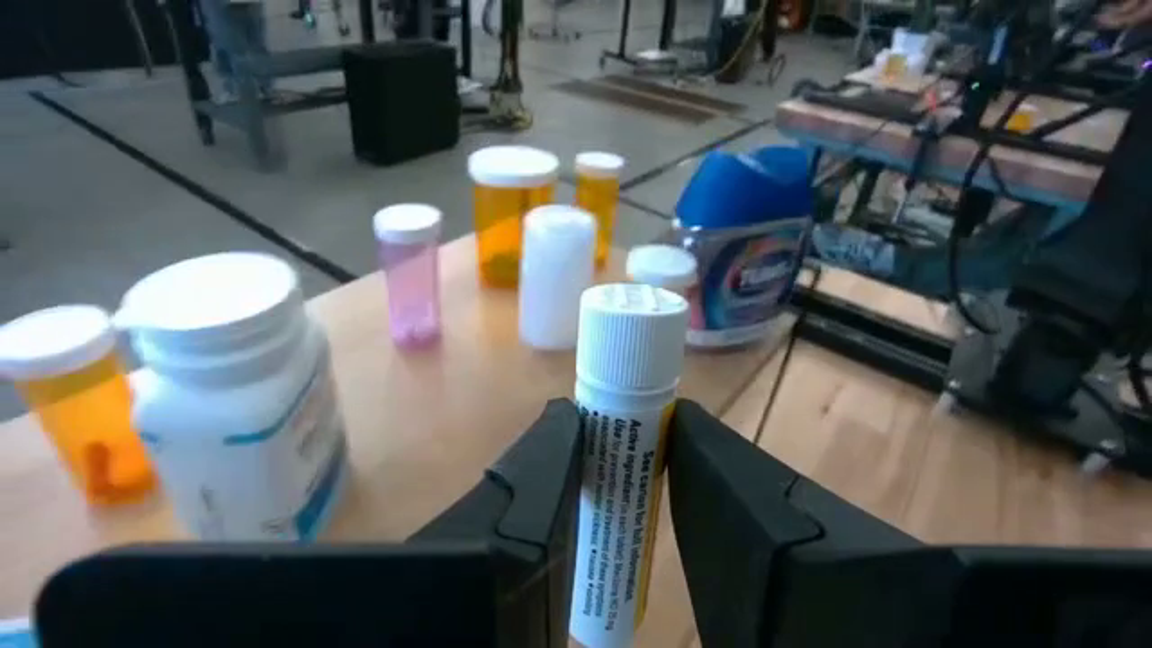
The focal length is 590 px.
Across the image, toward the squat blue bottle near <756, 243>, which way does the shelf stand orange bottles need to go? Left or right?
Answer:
Right.
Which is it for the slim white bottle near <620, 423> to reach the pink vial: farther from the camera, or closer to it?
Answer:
Farther.
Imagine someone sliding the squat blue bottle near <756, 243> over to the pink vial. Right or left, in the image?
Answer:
Left.
